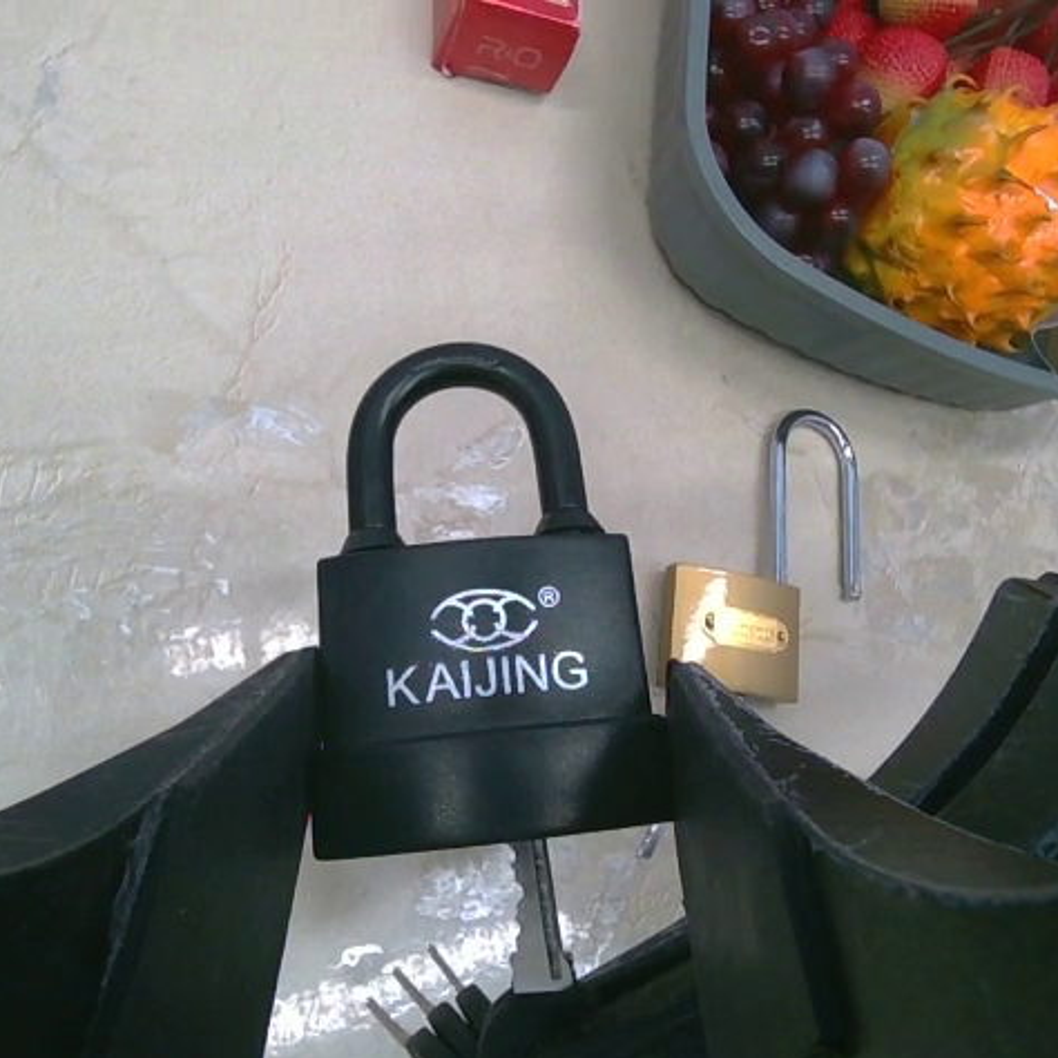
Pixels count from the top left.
<question>If the silver shackle and the black padlock @ column 485, row 701 were packed in a box in reverse order from how the photo shows them, which side would the silver shackle be on, right or left?</question>
<answer>left</answer>
<question>Sweeping the gripper from the image's right edge toward its left edge, which object does it meet first, the silver shackle or the black padlock @ column 485, row 701?</question>
<answer>the silver shackle</answer>
<question>Adding atmospheric haze in post, where far objects fade toward gray, which of the silver shackle or the black padlock @ column 485, row 701 would fade more toward gray?</question>
<answer>the silver shackle</answer>
<question>If a cord tied at the lens exactly reached the black padlock @ column 485, row 701, would it be too short for the small brass padlock @ column 733, row 623?</question>
<answer>yes</answer>
<question>Which side edge of the image, left or right, would the grey fruit tray @ column 713, row 244 reach first if pushed sideways along the shortest route out?</question>
<answer>right</answer>
<question>Someone sharing the camera's viewpoint is told to glance toward the small brass padlock @ column 733, row 623. With 12 o'clock straight ahead, should they glance nearer 3 o'clock or 9 o'clock?</question>
<answer>3 o'clock</answer>
